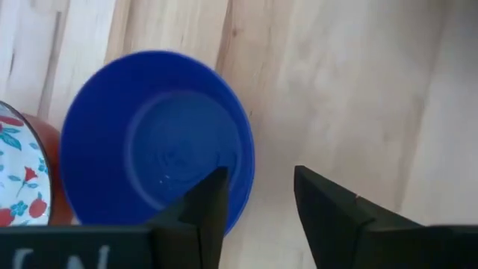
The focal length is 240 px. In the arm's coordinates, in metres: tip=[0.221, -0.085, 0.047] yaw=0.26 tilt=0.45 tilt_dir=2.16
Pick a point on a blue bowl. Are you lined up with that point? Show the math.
Blue bowl: at (157, 128)
Going straight down, the gripper lands at: (269, 171)
Gap right in the picture ~ -0.083 m
Gap up in the picture ~ 0.031 m
Picture right, in the arm's axes = (cos(yaw), sin(yaw)) = (cos(0.26), sin(0.26)) = (0.966, 0.257)
Picture up, in the arm's axes = (-sin(yaw), cos(yaw)) = (-0.257, 0.966)
Move = gap right * picture right + gap up * picture up = -0.083 * (0.966, 0.257) + 0.031 * (-0.257, 0.966) = (-0.088, 0.009) m
Goal = tip + move = (0.221, -0.085) + (-0.088, 0.009) = (0.133, -0.076) m
Length of the move = sqrt((-0.088)**2 + 0.009**2) = 0.088 m
Lined up (within 0.02 m)? 0.088 >= 0.02, so no
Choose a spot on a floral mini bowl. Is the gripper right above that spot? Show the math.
Floral mini bowl: at (25, 189)
Going straight down, the gripper lands at: (269, 171)
Gap right in the picture ~ -0.203 m
Gap up in the picture ~ -0.017 m
Picture right, in the arm's axes = (cos(yaw), sin(yaw)) = (cos(0.26), sin(0.26)) = (0.966, 0.257)
Picture up, in the arm's axes = (-sin(yaw), cos(yaw)) = (-0.257, 0.966)
Move = gap right * picture right + gap up * picture up = -0.203 * (0.966, 0.257) + (-0.017) * (-0.257, 0.966) = (-0.192, -0.069) m
Goal = tip + move = (0.221, -0.085) + (-0.192, -0.069) = (0.029, -0.154) m
Length of the move = sqrt((-0.192)**2 + (-0.069)**2) = 0.204 m
Lined up (within 0.02 m)? 0.204 >= 0.02, so no
